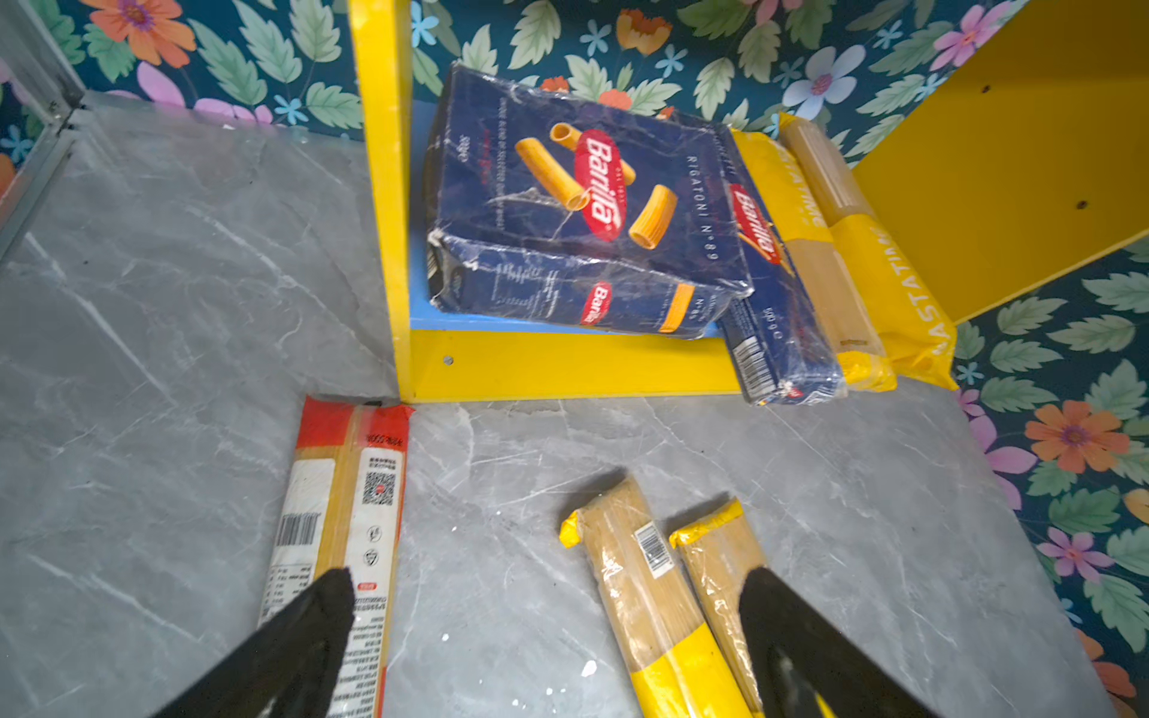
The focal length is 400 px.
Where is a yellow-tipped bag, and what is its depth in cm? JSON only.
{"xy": [915, 327], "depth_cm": 33.1}
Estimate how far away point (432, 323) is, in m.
0.263
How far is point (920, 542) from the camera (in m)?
0.473
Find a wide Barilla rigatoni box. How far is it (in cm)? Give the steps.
Location: (584, 228)
Opposite edges: (425, 184), (735, 220)
Size in the image = sqrt((735 - 425)^2 + (220 - 184)^2) = 312 px
True size ≈ 20.4 cm
Depth = focal length * true size / size in the image = 400 * 20.4 / 312 = 26.2 cm
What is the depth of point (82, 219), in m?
0.367
